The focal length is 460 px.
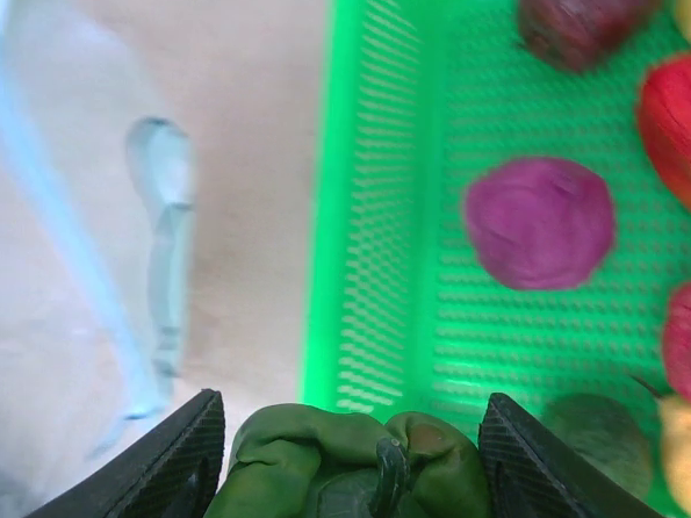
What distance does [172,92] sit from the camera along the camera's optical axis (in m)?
0.413

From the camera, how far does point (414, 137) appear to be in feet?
0.971

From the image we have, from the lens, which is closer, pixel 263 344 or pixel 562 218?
pixel 562 218

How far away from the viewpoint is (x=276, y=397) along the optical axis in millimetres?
341

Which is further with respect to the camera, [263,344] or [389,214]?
[263,344]

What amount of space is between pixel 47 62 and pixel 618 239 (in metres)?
0.564

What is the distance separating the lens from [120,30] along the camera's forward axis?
0.449m

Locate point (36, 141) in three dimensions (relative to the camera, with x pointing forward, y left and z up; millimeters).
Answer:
(481, 326, 124)

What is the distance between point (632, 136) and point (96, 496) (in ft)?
1.000

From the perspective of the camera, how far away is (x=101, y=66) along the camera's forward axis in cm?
45.4

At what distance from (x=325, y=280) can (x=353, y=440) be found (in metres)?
0.143

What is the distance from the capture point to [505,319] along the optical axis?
282 mm

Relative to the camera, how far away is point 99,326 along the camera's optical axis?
0.418 metres

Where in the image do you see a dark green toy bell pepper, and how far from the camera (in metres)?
(351,487), 0.085 metres

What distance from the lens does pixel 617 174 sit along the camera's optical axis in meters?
0.266

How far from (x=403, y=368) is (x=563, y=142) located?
0.172 m

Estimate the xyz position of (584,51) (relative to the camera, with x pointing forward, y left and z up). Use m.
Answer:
(0.237, -0.125, 0.108)

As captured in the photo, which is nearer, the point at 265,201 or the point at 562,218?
the point at 562,218
